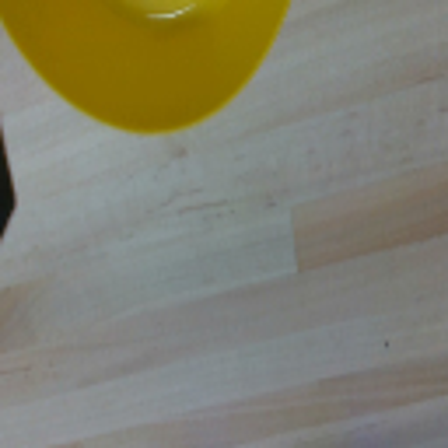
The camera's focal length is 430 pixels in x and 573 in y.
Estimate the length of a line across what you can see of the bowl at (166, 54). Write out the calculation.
Actual span ≈ 8.6 cm
Edges: (33, 66), (260, 66)
Span in pixels = 260 − 33 = 227 px
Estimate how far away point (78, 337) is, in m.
0.274
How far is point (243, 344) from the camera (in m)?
0.279
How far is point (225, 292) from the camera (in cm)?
26.1
